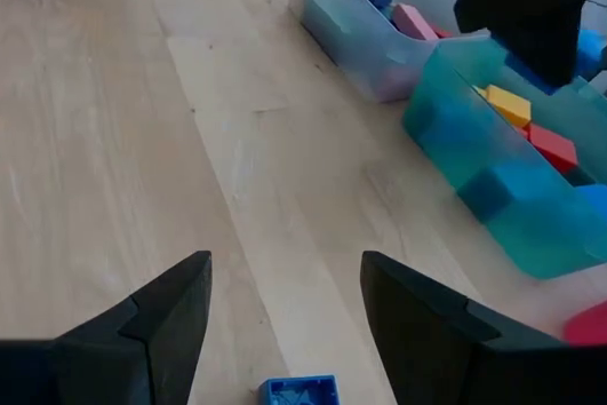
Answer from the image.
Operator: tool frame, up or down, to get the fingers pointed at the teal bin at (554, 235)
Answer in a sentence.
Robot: For pointing at the teal bin at (554, 235), the required vertical shift in the tool frame is down.
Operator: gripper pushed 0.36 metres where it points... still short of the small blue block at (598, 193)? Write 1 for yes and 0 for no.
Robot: 0
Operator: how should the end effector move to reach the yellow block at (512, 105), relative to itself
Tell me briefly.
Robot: 0.213 metres right, 0.021 metres up and 0.229 metres forward, gripper frame.
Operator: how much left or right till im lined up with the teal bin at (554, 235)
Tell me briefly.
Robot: About 0.179 metres right.
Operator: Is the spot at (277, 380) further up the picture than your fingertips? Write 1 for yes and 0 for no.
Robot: 0.
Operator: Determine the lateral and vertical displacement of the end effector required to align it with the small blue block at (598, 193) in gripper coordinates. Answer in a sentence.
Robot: In the end effector's frame, pointing the fingers straight at the small blue block at (598, 193) calls for a shift of 0.242 metres right and 0.034 metres down.
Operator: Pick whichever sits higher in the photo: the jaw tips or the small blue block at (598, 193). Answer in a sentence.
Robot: The small blue block at (598, 193) is higher in the photo.
